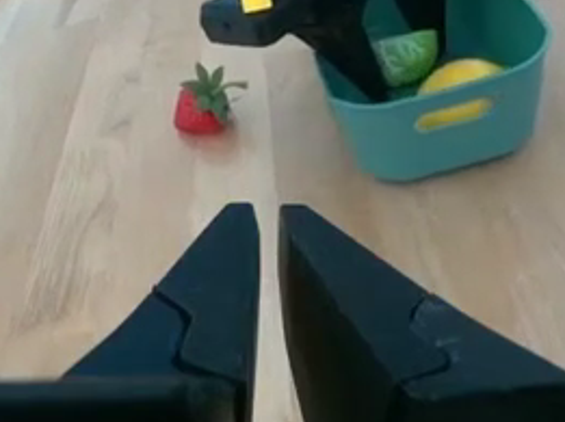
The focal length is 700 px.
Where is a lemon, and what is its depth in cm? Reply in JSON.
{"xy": [449, 115], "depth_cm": 30.7}
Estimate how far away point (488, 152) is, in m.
0.325
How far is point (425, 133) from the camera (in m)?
0.312
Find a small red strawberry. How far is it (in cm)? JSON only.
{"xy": [204, 102], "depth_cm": 40.8}
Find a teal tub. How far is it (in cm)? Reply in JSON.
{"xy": [405, 148], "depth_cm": 31.7}
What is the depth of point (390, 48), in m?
0.374
